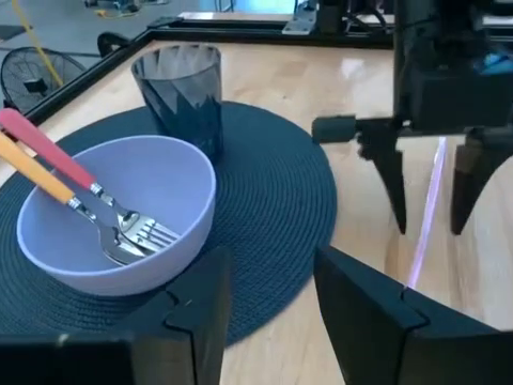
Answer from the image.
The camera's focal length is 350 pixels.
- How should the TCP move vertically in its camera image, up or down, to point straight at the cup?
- up
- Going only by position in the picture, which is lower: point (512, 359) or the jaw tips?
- point (512, 359)
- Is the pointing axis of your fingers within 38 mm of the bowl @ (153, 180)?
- no
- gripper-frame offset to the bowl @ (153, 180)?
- left 87 mm; down 38 mm; forward 203 mm
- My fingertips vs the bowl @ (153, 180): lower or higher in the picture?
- lower
